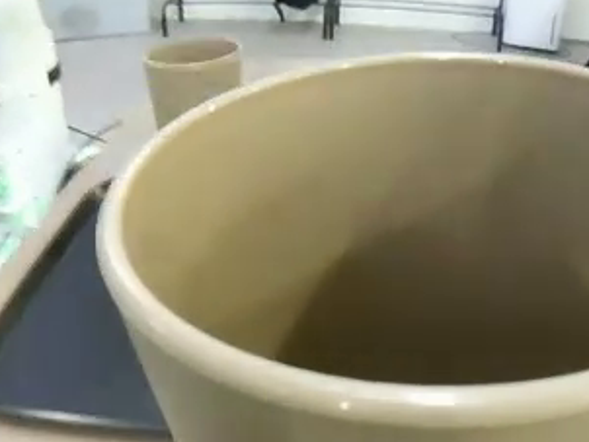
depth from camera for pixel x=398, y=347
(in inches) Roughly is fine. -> 5in from the camera.
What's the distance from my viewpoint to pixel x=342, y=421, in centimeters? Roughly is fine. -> Pixel x=342, y=421 sits about 6cm away.
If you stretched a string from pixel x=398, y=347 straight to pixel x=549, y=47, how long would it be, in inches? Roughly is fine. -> 164in
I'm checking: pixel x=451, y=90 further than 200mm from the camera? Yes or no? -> no
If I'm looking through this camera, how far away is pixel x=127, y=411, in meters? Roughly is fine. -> 0.46m from the camera.
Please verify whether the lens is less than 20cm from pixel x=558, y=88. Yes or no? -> yes
